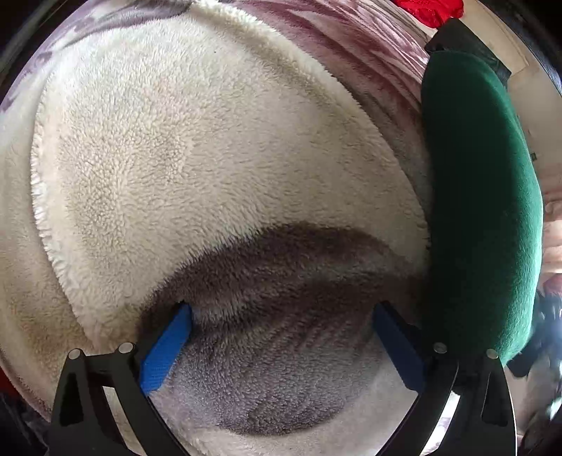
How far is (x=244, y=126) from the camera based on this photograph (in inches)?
3.76

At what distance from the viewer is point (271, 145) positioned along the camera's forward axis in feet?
0.324

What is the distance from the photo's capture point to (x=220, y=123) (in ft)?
0.304

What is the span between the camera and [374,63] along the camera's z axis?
0.131m

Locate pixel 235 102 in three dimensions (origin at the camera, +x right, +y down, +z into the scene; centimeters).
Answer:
(-2.4, -6.9, 9.4)

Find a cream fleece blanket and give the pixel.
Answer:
[197,147]

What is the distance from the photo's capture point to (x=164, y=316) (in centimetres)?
8.3

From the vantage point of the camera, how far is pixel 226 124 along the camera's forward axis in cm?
9.3

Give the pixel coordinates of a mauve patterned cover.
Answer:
(351,46)

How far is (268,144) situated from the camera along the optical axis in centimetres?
9.8

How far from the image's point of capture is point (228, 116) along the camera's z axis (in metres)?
0.094
